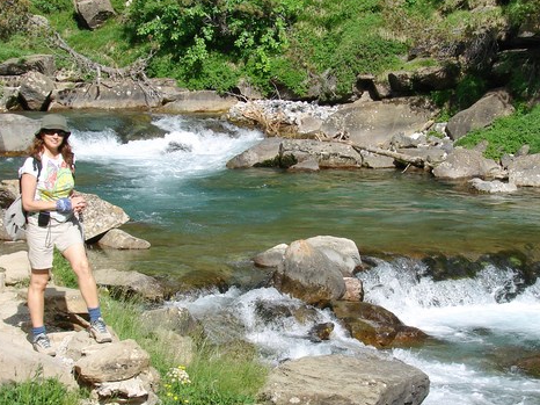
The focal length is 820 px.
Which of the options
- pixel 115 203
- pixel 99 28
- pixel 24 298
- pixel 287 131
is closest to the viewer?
pixel 24 298

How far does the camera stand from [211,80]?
28.3 meters

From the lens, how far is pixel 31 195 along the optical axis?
6.41 metres

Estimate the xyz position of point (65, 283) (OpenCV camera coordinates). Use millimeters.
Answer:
(-2317, 923, 9417)

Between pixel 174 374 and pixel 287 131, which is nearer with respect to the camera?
pixel 174 374

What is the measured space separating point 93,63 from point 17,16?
4.11 m

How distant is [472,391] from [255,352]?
2444 millimetres

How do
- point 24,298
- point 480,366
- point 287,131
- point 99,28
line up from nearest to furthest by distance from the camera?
point 24,298 → point 480,366 → point 287,131 → point 99,28

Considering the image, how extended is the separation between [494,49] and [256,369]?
1800cm

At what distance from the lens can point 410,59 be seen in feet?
84.3

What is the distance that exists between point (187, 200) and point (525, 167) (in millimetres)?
8184

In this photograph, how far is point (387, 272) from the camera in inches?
485

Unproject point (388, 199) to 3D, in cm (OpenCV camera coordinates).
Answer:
(255, -8, 1751)

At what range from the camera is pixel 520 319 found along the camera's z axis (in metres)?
11.4

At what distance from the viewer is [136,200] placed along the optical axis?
17.0m

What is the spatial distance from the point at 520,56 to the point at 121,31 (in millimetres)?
16011

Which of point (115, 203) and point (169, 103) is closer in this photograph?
point (115, 203)

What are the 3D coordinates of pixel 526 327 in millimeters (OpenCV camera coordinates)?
(3519, 1715, 11016)

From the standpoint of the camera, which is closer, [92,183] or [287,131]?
[92,183]

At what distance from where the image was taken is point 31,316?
6558 mm

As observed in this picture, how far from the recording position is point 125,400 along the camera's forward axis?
571 cm

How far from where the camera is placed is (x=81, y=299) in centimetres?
770

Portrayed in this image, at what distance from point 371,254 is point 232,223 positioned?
3.17 metres
